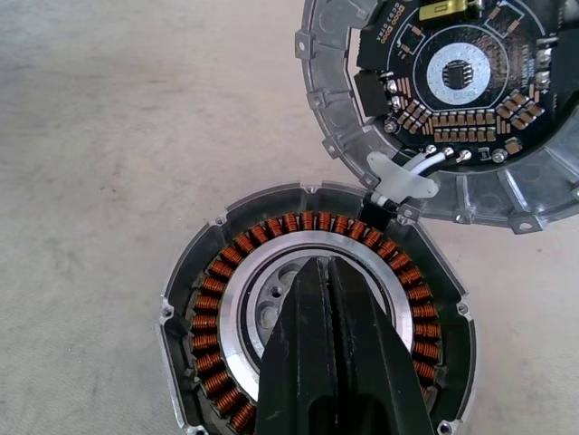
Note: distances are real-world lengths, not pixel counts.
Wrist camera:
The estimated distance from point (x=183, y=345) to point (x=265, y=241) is 4.1 centimeters.
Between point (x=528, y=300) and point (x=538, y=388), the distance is 3.2 centimeters.
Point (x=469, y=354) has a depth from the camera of 9.8 centimeters.
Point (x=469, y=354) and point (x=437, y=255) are 3.0 centimeters apart.
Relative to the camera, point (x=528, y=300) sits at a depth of 13.5 centimeters.
